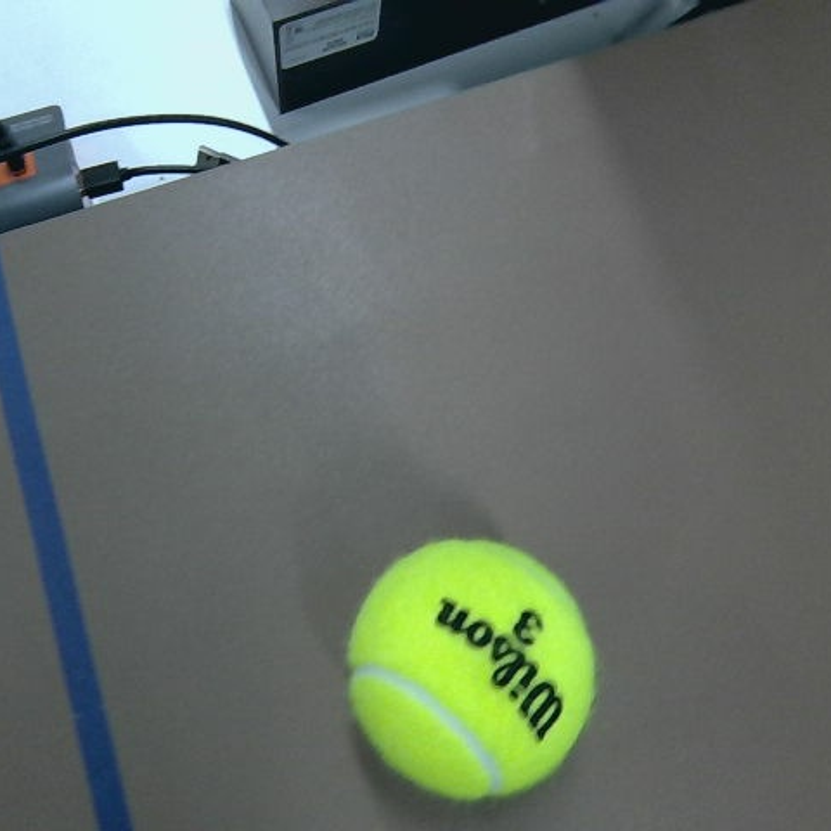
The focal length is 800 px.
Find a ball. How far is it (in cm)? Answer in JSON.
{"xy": [470, 644], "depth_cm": 20.2}
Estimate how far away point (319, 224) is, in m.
0.29
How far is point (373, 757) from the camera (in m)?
0.25
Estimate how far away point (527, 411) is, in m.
0.28
